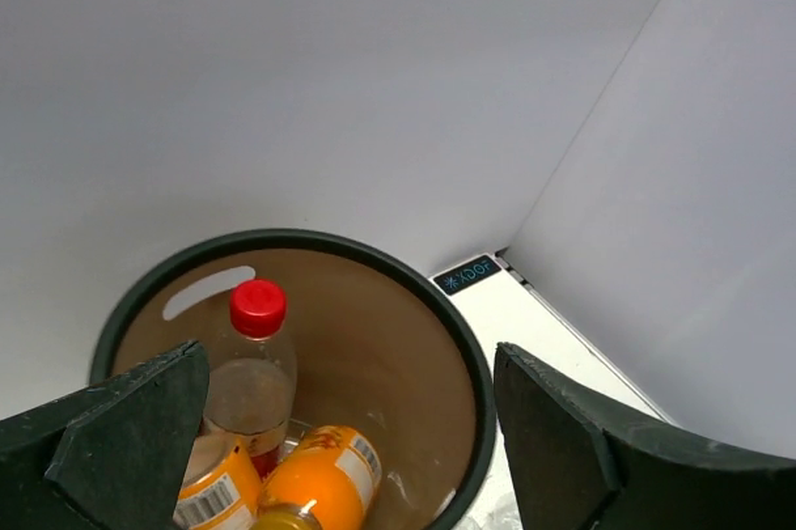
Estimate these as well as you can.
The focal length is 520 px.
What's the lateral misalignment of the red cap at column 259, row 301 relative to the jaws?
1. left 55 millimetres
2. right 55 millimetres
1. left 55 millimetres
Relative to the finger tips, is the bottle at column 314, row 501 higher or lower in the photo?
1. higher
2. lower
2. lower
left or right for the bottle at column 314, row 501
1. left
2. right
1. left
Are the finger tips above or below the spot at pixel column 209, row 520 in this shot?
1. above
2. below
1. above
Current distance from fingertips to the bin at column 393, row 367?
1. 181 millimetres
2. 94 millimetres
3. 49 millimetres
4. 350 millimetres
1. 181 millimetres
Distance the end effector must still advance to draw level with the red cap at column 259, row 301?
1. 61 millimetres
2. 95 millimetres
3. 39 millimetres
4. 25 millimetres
2. 95 millimetres
